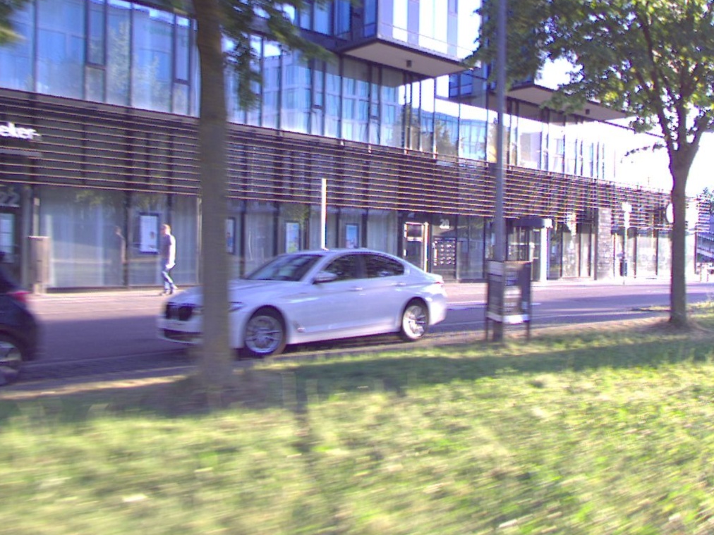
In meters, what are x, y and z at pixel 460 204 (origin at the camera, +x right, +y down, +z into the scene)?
(4.26, -2.53, 29.10)

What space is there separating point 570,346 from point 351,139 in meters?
15.6

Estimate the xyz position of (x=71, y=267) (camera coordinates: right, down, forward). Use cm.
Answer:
(-781, -1, 1889)

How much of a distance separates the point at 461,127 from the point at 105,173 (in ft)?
50.0

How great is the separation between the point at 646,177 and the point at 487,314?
35.0 meters

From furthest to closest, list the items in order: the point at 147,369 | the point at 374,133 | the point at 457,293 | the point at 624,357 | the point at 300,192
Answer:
the point at 374,133
the point at 300,192
the point at 457,293
the point at 624,357
the point at 147,369

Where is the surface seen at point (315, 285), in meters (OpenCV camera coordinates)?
(-0.59, 0.25, 9.91)

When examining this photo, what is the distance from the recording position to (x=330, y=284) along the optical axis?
10.1 metres

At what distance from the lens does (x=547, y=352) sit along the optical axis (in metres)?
9.83

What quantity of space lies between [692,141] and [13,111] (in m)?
15.9

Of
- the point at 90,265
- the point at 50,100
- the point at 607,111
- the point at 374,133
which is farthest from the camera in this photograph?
the point at 607,111

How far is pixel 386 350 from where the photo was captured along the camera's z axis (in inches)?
356

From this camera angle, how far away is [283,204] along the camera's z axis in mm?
23748

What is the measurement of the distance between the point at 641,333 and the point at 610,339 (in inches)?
34.2

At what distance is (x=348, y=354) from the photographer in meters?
8.85

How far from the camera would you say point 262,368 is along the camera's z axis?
781 centimetres

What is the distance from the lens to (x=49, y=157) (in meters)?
18.3

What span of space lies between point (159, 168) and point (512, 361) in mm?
13948

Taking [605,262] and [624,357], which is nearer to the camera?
[624,357]

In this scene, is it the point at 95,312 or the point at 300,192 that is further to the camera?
the point at 300,192

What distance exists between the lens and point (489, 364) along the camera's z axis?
336 inches

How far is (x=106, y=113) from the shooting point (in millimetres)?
18850

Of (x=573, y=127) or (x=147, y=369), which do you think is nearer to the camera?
(x=147, y=369)
